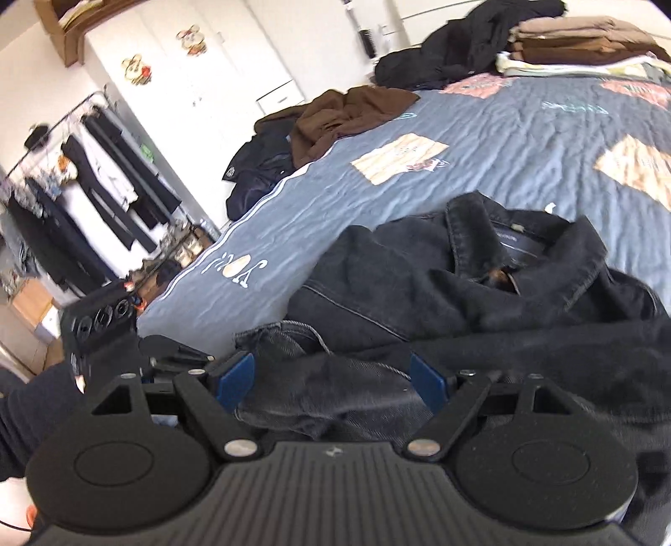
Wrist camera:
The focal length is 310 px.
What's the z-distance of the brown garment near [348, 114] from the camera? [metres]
0.948 m
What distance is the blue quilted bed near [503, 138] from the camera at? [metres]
0.494 m
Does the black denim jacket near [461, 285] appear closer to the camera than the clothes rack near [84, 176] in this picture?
yes
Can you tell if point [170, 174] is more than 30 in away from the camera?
yes
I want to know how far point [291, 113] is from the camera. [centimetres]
115.0 cm
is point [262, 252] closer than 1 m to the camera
yes
